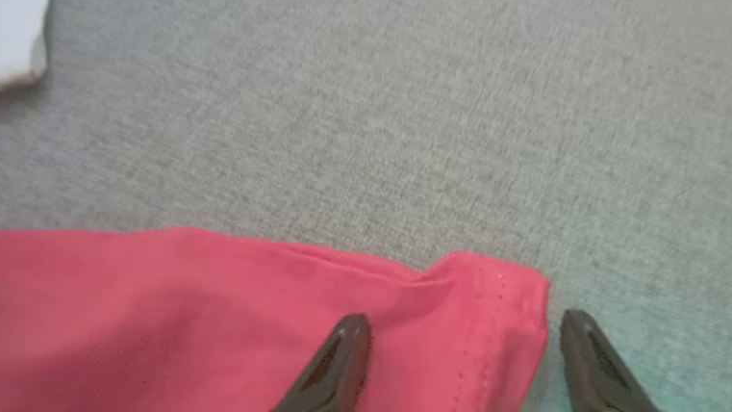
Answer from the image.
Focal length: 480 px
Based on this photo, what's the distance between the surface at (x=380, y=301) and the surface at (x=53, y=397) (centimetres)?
About 6.5 cm apart.
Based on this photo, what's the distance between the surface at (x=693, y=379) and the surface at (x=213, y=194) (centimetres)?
About 12.3 cm apart.
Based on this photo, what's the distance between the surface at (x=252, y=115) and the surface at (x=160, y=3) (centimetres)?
About 6.1 cm apart.
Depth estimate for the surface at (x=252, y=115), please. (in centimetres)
I'd say 14.3 cm.
